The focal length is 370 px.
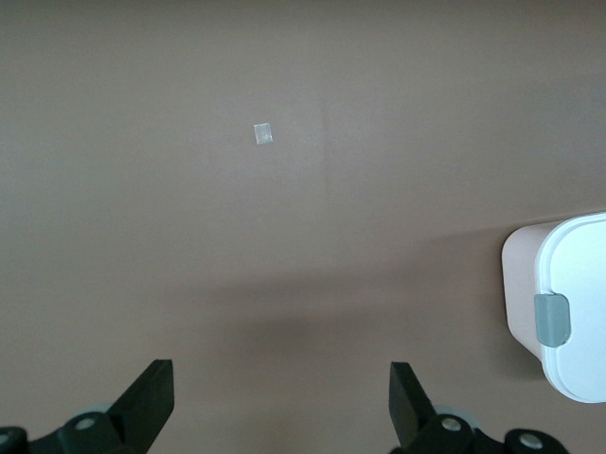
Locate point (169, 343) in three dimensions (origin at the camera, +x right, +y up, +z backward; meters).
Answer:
(-0.221, -0.183, -0.594)

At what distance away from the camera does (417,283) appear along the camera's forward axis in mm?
587

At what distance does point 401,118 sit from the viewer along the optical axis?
55.4cm

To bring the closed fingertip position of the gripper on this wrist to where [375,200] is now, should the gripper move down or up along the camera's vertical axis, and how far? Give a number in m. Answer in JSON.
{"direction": "up", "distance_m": 0.109}

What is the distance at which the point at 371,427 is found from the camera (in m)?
0.621

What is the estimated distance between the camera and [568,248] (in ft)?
1.431

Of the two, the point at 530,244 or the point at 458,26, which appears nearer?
the point at 530,244

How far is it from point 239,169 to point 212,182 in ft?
0.147

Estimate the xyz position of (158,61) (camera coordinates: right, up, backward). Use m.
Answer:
(-0.217, 0.251, -0.537)

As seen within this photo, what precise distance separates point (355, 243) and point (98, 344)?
1.461 feet

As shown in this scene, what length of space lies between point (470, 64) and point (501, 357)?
0.470 m

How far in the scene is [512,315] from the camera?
1.824ft

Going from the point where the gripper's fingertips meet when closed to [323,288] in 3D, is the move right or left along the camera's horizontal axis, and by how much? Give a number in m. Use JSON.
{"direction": "right", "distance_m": 0.038}

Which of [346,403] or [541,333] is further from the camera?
[346,403]

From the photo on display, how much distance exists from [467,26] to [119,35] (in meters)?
0.512

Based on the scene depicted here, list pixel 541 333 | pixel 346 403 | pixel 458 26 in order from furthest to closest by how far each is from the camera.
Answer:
pixel 346 403 → pixel 458 26 → pixel 541 333

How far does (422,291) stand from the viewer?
0.589 metres

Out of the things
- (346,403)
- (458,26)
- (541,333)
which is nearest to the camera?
(541,333)

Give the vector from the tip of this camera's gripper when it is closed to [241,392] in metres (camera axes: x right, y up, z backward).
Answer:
(-0.097, -0.208, -0.445)

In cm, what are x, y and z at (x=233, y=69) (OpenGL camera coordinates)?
(-10.7, 23.9, -53.9)

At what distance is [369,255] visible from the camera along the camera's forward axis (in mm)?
579

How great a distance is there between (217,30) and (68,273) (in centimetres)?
43.8

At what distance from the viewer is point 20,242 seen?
0.566 m

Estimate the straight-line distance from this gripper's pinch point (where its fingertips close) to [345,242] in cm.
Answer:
42.0

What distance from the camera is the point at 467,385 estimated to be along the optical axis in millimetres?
612

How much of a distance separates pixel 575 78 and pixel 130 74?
66.8 centimetres

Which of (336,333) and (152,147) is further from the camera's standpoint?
(336,333)
